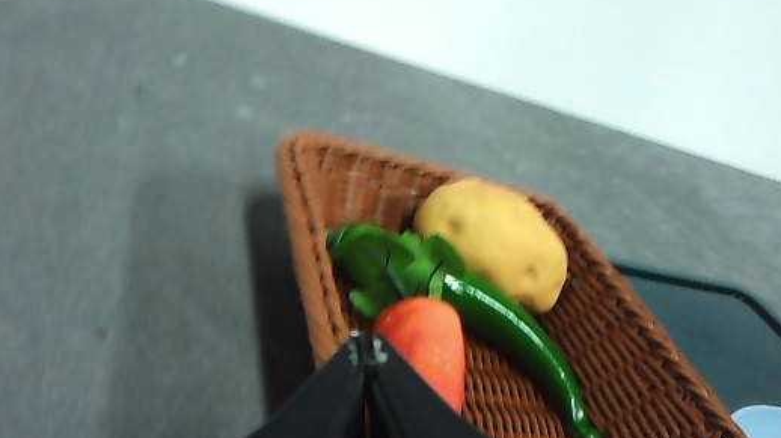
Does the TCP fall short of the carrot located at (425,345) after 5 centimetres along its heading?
yes
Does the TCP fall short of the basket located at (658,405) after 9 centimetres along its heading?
yes
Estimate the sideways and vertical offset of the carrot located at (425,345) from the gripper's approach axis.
Move the gripper 0.9 inches right and 2.9 inches down.
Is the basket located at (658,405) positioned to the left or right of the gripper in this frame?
That's right.
